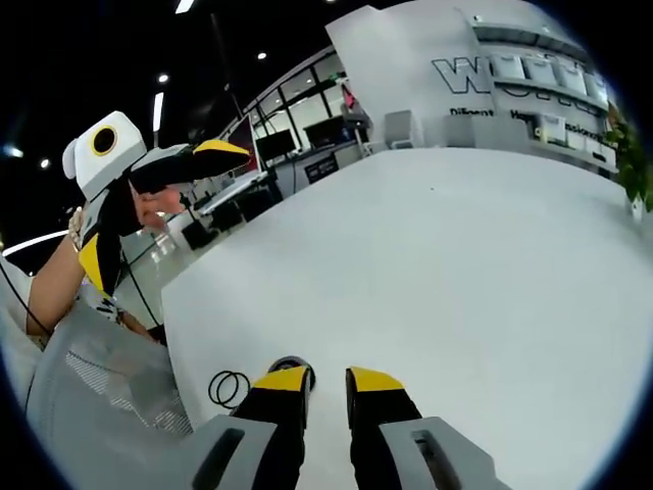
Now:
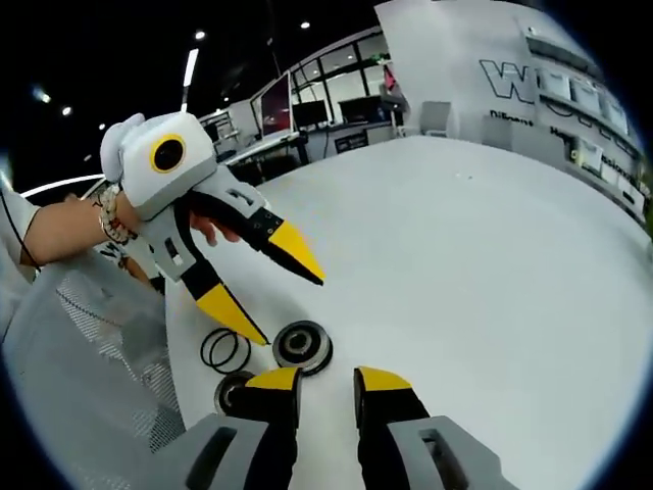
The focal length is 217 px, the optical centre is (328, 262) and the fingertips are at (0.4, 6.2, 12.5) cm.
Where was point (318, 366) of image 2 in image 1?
[310, 388]
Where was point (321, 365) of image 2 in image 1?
[310, 388]
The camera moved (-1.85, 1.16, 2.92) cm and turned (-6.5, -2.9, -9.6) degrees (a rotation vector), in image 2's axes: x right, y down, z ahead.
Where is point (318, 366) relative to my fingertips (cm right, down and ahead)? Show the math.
In image 1: (310, 388)
Lens distortion: too large to triangulate
Estimated depth ≈ 13.5 cm
Right of the camera ≈ -0.6 cm
Down from the camera ≈ 7.1 cm
Offset = (right, down, depth) − fingertips = (-0.6, 7.1, 13.5) − (0.4, 6.2, 12.5) = (-1.0, 0.9, 1.0) cm
Is that point where the fingertips would close? maybe
